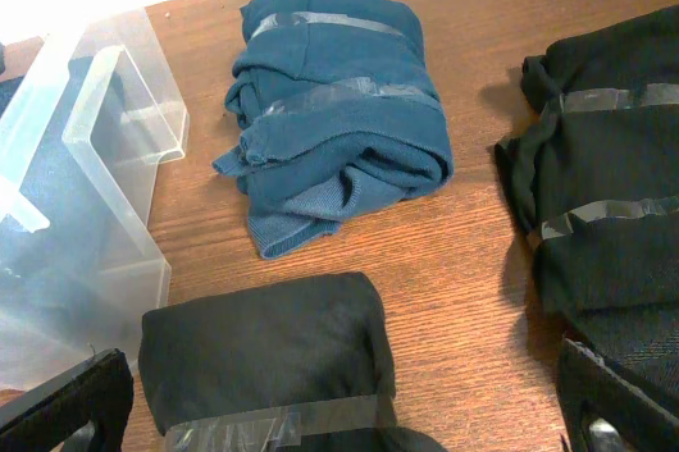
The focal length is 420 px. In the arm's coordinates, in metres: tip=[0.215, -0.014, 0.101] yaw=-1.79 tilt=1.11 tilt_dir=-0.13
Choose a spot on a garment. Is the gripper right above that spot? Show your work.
Garment: at (340, 153)
Where the gripper would land: (362, 439)
Error right in the picture ≈ -0.005 m
Error up in the picture ≈ 0.135 m
Picture right, in the arm's axes = (cos(yaw), sin(yaw)) = (cos(-1.79), sin(-1.79)) = (-0.217, -0.976)
Picture up, in the arm's axes = (-sin(yaw), cos(yaw)) = (0.976, -0.217)
Move = error right * picture right + error up * picture up = -0.005 * (-0.217, -0.976) + 0.135 * (0.976, -0.217) = (0.133, -0.024) m
Target = tip + move = (0.215, -0.014) + (0.133, -0.024) = (0.348, -0.038) m
Length of the move = sqrt(0.133^2 + (-0.024)^2) = 0.135 m
Lined up (within 0.02 m)? 0.135 >= 0.02, so no
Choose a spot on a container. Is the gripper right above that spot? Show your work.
Container: at (46, 272)
Where the gripper would land: (362, 439)
Error right in the picture ≈ -0.118 m
Error up in the picture ≈ 0.053 m
Picture right, in the arm's axes = (cos(yaw), sin(yaw)) = (cos(-1.79), sin(-1.79)) = (-0.217, -0.976)
Picture up, in the arm's axes = (-sin(yaw), cos(yaw)) = (0.976, -0.217)
Move = error right * picture right + error up * picture up = -0.118 * (-0.217, -0.976) + 0.053 * (0.976, -0.217) = (0.077, 0.104) m
Target = tip + move = (0.215, -0.014) + (0.077, 0.104) = (0.292, 0.090) m
Length of the move = sqrt(0.077^2 + 0.104^2) = 0.129 m
Lined up (within 0.02 m)? 0.129 >= 0.02, so no
